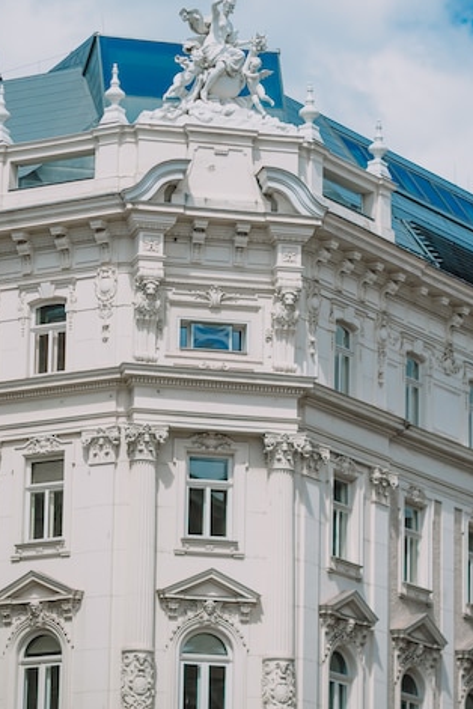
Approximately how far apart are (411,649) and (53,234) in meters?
12.7

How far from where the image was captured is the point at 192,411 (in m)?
54.6

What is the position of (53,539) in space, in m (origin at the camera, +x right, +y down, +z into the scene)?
(-4.03, 4.08, 54.87)

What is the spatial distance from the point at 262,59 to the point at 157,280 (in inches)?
390

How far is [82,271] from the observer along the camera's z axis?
185 feet

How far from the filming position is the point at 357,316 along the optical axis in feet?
192

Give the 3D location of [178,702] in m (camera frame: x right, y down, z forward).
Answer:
(-1.24, 7.43, 53.25)

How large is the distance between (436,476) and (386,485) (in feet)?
8.07

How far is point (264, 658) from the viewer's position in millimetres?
53673

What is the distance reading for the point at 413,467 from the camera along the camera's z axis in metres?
59.6

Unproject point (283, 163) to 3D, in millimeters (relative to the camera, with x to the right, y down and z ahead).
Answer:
(1078, -4348, 56817)

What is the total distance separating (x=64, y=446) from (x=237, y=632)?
18.9ft

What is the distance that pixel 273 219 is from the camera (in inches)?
2187

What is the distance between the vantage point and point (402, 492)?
59140 mm

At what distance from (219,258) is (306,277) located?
211 centimetres

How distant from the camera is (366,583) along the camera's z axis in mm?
57140

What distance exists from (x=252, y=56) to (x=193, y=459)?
950 centimetres

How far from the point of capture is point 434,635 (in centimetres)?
5894
